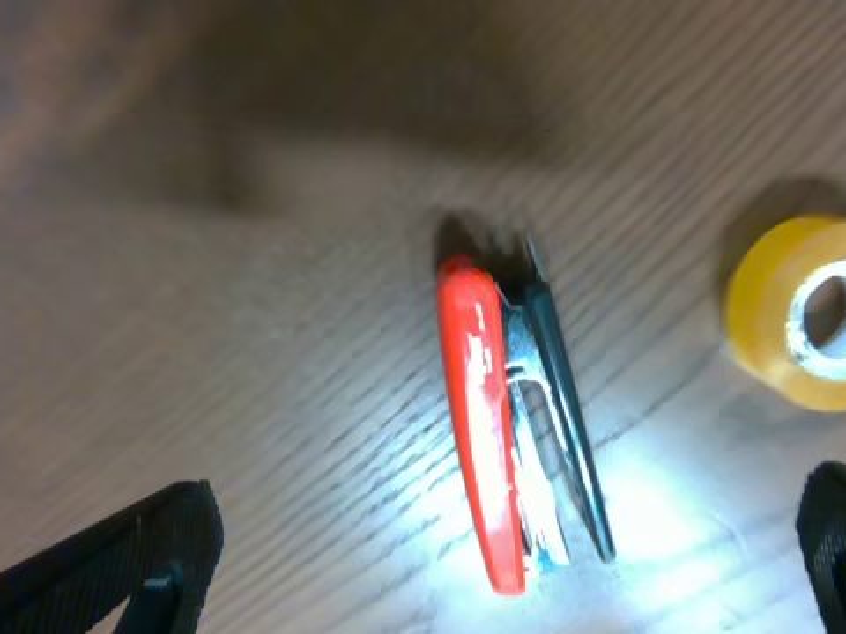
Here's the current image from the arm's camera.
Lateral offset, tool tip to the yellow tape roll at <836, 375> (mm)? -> 101 mm to the right, approximately.
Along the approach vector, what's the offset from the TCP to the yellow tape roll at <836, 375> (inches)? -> I'd say 2.9 in.
